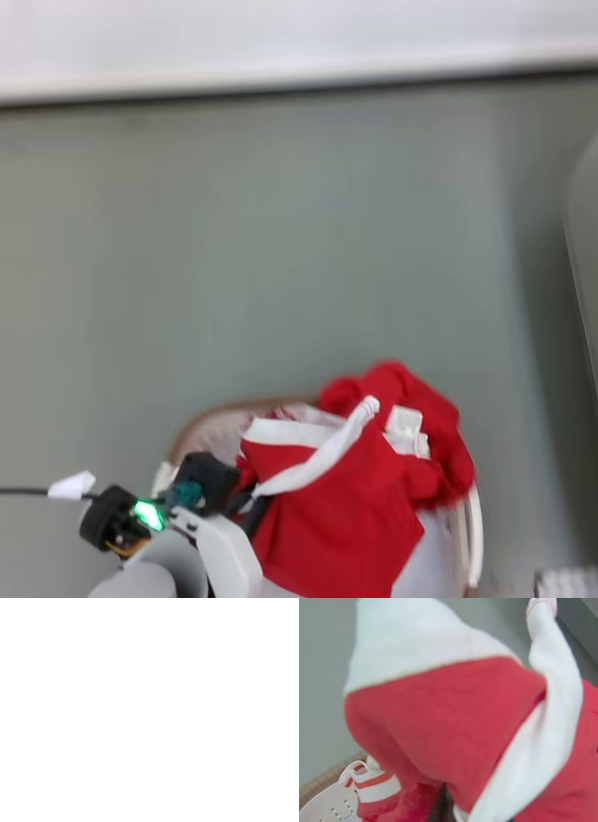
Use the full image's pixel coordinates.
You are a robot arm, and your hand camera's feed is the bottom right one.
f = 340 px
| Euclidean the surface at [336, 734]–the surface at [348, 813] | 164 mm. |
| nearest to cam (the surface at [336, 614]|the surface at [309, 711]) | The surface at [309, 711]. |
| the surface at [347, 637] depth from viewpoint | 519 mm. |
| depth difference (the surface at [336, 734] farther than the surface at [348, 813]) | 142 mm. |
